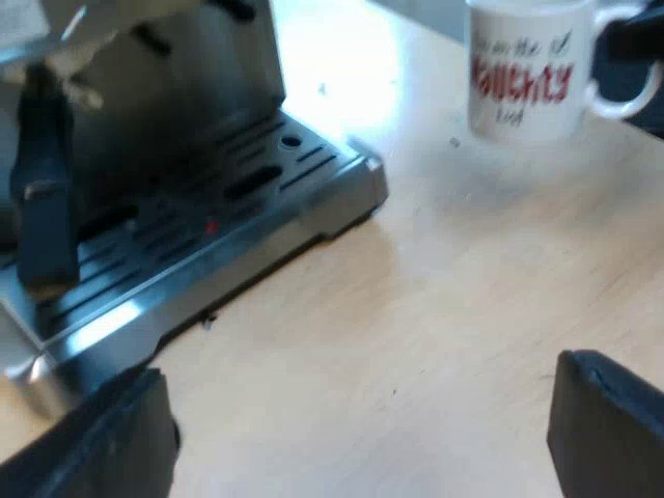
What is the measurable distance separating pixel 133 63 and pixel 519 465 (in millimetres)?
368

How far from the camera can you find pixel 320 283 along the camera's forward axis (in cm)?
49.4

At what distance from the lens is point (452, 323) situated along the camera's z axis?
0.474m

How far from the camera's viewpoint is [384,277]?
50.2 centimetres

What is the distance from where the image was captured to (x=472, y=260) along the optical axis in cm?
51.9

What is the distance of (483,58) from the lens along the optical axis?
401 mm

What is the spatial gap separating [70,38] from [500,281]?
1.154 ft

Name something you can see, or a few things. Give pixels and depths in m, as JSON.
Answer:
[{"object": "white mug", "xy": [524, 73], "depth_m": 0.389}, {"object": "dark handle", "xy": [42, 187], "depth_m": 0.266}]

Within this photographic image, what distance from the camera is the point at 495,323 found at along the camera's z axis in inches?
18.72

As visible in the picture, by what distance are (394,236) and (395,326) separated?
0.318 feet

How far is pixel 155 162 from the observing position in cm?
49.1

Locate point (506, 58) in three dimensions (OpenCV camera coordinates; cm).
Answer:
(10.2, -12.7, 38.8)

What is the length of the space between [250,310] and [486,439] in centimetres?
19.0

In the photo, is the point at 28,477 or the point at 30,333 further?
the point at 30,333

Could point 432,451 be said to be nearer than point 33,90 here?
No

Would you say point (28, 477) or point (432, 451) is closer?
point (28, 477)

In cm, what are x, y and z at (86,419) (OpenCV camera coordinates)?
(-3.7, 2.3, 9.4)

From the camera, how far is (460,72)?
2.351 ft
